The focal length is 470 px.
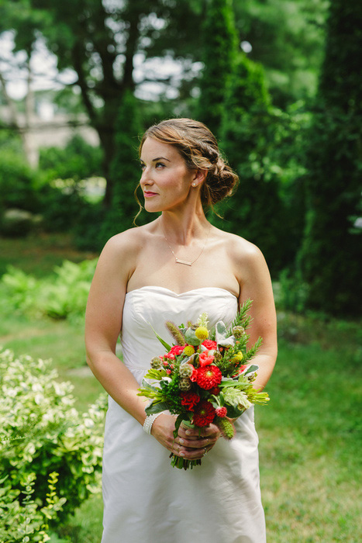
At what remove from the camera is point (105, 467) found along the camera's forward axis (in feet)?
7.10

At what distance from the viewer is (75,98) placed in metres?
21.7

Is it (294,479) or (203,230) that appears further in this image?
(294,479)

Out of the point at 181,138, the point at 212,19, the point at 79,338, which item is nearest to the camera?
the point at 181,138

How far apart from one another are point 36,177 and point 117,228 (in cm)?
863

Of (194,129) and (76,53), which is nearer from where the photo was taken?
(194,129)

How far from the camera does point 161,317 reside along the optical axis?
6.64ft

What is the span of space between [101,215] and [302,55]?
879cm

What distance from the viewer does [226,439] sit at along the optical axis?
1859 millimetres

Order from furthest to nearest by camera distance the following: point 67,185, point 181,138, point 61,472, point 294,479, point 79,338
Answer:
point 67,185 > point 79,338 > point 294,479 > point 61,472 > point 181,138

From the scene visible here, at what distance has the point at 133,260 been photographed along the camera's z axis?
7.01 feet

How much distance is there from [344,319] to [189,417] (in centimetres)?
739

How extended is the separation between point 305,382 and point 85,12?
12.7 m

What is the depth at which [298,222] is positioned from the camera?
11.7m

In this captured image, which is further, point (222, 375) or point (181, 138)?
point (181, 138)

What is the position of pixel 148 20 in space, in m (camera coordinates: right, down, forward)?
(-1.07, -8.23, 15.48)

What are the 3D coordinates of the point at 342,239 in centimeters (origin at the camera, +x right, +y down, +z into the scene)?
(292, -58, 852)

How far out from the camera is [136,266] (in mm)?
2143

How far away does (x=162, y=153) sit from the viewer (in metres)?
2.07

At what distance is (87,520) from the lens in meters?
3.34

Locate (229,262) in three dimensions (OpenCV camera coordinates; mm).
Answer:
(223, -41, 2188)

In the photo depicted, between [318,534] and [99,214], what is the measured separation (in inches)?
583

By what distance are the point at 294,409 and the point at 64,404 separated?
3.13 metres
